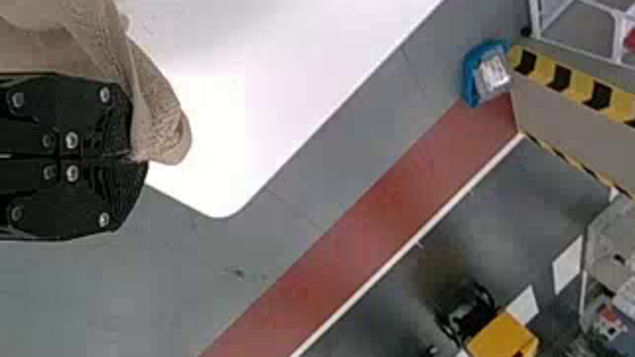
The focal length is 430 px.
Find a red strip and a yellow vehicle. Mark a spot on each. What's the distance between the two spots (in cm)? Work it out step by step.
Red strip: pixel (470, 133), depth ≈ 253.5 cm
Yellow vehicle: pixel (486, 330), depth ≈ 404.3 cm
Offset in the image plane ≈ 196.8 cm
Depth offset = 404.3 - 253.5 = 150.8 cm
Straight-line distance = √(offset in the image plane² + depth offset²) = √(196.8² + 150.8²) = 247.9 cm
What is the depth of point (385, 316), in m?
3.47
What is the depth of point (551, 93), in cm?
213.7
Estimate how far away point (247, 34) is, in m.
0.46
